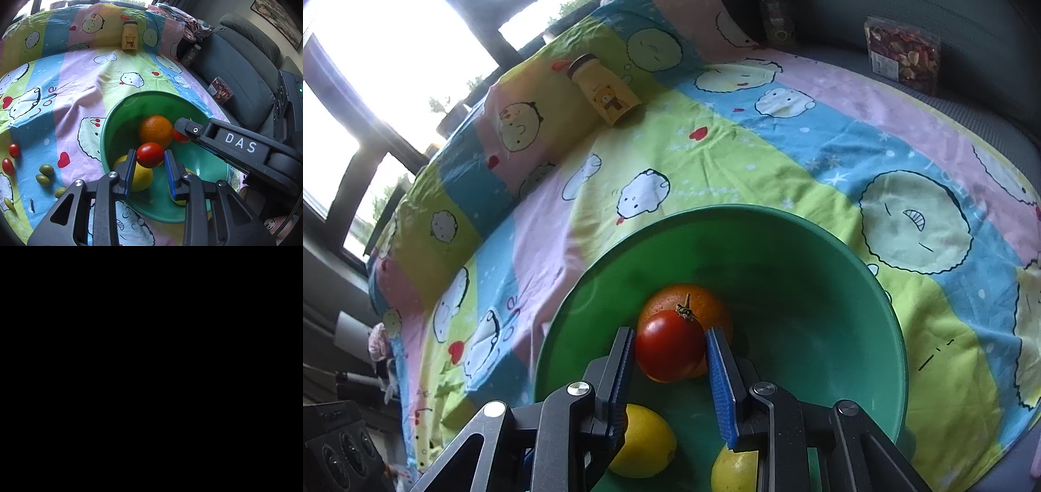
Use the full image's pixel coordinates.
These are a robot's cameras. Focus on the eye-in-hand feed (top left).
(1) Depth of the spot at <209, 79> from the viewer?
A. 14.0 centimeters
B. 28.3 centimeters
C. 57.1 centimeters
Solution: C
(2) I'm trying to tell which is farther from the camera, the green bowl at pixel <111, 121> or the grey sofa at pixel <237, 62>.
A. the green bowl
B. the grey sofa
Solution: B
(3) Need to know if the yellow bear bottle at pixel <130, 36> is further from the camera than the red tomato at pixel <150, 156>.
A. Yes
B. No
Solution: A
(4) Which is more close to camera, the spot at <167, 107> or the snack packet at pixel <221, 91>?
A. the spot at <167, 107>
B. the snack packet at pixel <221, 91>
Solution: A
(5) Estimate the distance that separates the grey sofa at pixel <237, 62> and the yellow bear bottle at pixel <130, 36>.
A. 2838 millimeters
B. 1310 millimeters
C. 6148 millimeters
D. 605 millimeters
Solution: D
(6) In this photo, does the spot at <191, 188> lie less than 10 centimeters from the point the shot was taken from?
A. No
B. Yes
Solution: B
